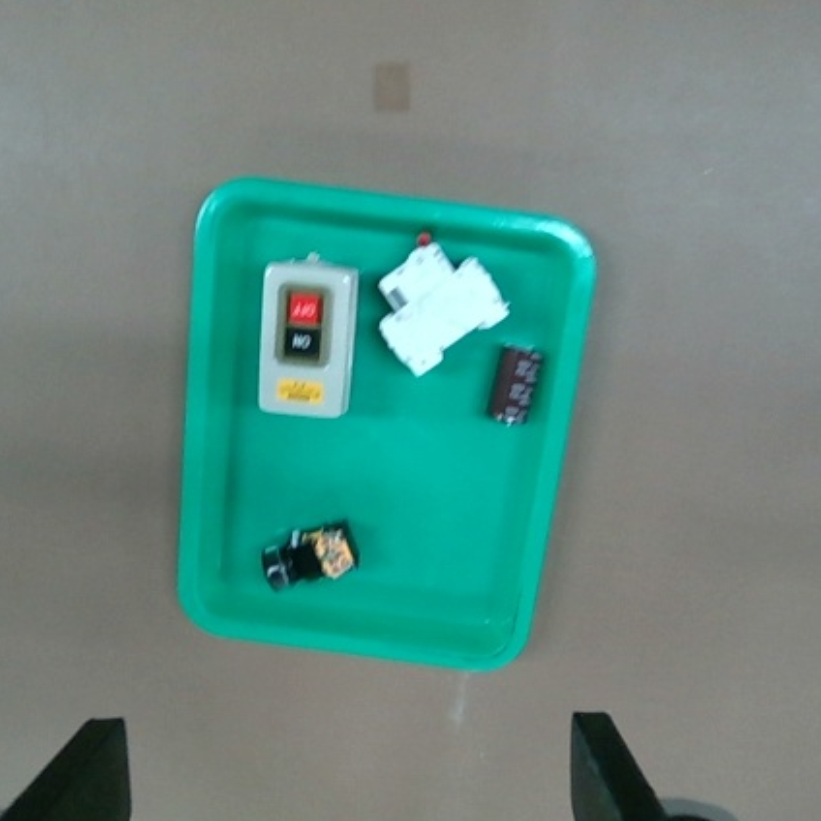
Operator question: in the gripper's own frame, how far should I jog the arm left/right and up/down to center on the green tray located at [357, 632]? 2.4 centimetres left; 11.7 centimetres down.
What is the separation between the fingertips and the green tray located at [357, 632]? 42.2 centimetres.
